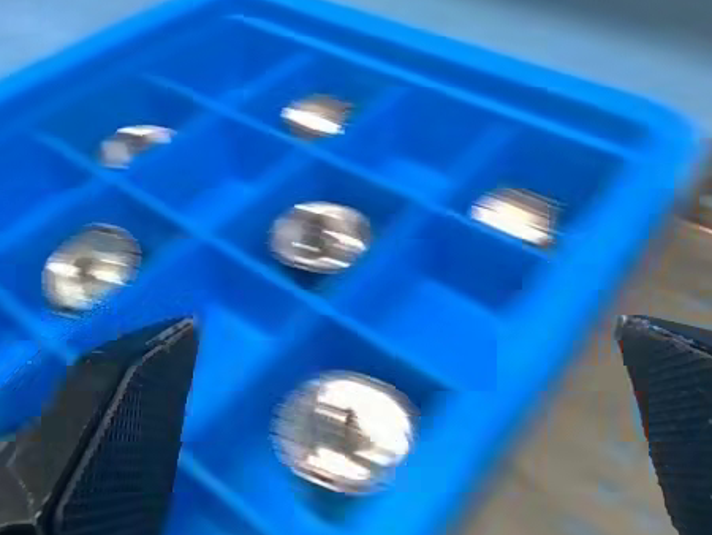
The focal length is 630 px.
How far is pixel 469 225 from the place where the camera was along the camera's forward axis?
24.3 centimetres

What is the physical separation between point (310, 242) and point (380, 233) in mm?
30

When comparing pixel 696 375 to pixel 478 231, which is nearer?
pixel 696 375

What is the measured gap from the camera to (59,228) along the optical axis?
25.3 centimetres

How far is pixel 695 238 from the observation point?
30.0cm

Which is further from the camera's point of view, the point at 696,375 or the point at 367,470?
the point at 367,470

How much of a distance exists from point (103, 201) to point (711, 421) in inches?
9.59

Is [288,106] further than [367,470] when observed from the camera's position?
Yes

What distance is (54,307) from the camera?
25.2 cm

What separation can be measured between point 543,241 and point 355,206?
8.0 cm

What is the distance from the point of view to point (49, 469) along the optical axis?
0.06 meters

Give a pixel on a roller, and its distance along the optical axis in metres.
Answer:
(345, 429), 0.201 metres

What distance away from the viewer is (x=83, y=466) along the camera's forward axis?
6.3 centimetres

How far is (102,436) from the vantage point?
67mm

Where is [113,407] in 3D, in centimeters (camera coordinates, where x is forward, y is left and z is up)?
(7.0, 2.7, -1.6)

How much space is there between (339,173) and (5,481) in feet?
0.72

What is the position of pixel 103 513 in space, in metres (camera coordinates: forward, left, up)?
(0.066, 0.027, -0.026)

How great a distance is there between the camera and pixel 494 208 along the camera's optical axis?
0.883 feet
